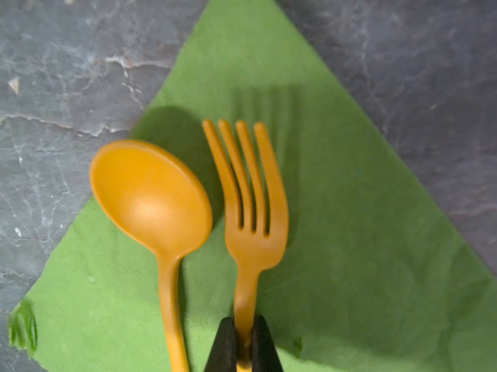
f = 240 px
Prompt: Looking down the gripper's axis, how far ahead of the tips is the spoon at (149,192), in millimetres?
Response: Approx. 9 mm.

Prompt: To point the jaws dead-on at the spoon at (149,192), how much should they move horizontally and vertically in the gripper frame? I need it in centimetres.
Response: Move the gripper 3.0 cm to the left and 5.5 cm up.

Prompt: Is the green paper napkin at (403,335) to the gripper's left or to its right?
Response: Looks like right.

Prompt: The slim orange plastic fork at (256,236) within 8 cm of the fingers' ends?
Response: Yes

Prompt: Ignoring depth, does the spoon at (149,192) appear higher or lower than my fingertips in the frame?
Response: In the frame, the spoon at (149,192) appears higher than the fingertips.

